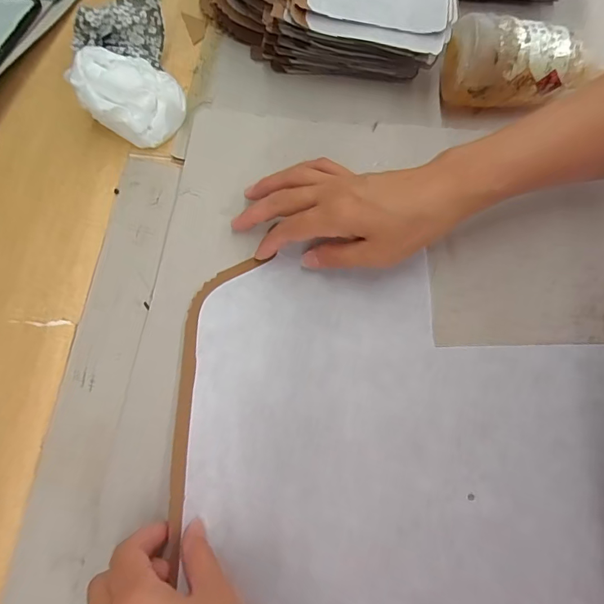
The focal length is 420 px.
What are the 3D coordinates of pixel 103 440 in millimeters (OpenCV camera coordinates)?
(-147, 102, 309)

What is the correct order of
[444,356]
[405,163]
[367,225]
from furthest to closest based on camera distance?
[405,163], [444,356], [367,225]

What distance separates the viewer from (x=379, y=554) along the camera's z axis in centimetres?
27.6

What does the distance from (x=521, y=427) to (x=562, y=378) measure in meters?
0.05

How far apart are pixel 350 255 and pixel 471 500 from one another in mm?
185

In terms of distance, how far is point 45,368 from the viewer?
0.32 metres

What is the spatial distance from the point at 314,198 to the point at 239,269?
0.279 ft

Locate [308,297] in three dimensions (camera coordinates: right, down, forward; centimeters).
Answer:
(0.5, -0.4, 33.0)

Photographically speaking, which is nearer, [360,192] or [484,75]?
[360,192]

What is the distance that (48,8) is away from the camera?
0.41 m

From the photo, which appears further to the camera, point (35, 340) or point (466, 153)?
point (35, 340)

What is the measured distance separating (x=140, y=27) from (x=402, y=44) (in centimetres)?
23.7

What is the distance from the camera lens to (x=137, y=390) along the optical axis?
321 millimetres

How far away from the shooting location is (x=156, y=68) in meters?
0.37

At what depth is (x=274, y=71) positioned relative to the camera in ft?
1.31

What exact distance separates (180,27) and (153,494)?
0.43 meters

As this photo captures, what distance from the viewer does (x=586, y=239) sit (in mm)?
335

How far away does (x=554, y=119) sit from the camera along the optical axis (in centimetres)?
27.0

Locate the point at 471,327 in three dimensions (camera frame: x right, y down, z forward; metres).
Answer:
(0.129, 0.019, 0.318)

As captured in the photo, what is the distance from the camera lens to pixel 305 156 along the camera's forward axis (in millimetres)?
366

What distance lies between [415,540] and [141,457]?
0.20 meters

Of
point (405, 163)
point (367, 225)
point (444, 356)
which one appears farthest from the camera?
point (405, 163)

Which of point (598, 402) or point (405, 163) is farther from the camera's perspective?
point (405, 163)
